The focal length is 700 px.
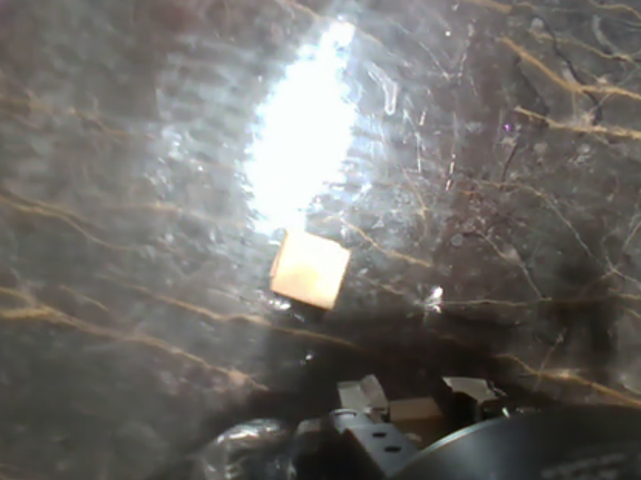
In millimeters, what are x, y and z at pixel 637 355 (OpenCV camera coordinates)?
(127, 47, 288)

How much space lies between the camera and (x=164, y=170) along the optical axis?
280 millimetres

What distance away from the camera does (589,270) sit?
11.29 inches

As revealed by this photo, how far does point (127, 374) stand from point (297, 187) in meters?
0.10

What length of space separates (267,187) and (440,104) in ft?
0.25

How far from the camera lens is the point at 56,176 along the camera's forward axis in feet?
0.91

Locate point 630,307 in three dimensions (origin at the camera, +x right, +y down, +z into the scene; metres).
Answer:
(0.124, 0.027, 0.288)

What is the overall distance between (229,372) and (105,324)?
2.11 inches

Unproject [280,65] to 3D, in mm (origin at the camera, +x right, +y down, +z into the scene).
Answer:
(-16, -70, 280)

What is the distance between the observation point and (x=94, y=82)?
0.28 meters

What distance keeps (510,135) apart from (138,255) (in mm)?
157

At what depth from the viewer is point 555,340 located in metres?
0.29

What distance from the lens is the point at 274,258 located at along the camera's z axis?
0.926ft

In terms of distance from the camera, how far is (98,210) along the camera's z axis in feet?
0.92

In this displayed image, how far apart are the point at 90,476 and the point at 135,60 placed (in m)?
0.17

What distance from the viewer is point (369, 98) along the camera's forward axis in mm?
282

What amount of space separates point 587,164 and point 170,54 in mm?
173

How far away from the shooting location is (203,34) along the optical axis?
0.915 feet
